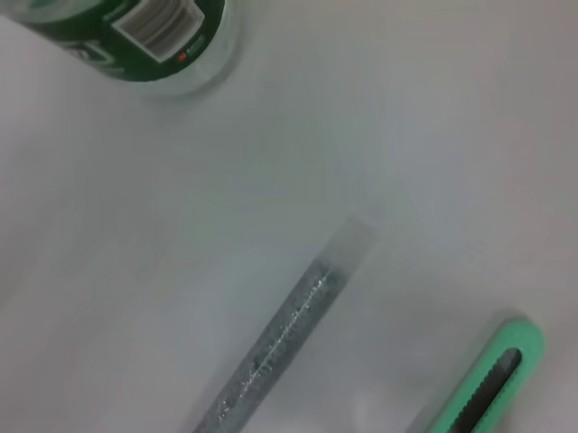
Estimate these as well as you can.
Tell me the distance from the camera to the bottle located at 154,41. (Unit: m) Round it. Answer in a sentence. Answer: The bottle located at 154,41 lies at roughly 0.16 meters from the camera.
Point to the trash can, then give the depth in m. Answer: I don't see the trash can anywhere in the frame.
The spot at 292,48 is how far from the spot at 301,165, in m? Round it. Answer in a sentence. Answer: A straight line from the spot at 301,165 to the spot at 292,48 would be 0.05 meters long.
How far into the scene is the spot at 408,134, counting from the camera, in m? Round it. Answer in a sentence. Answer: The camera is separated from the spot at 408,134 by 0.20 meters.
At which pixel can you see a grey glue stick, and how far away, in m? Answer: 281,336, 0.19 meters
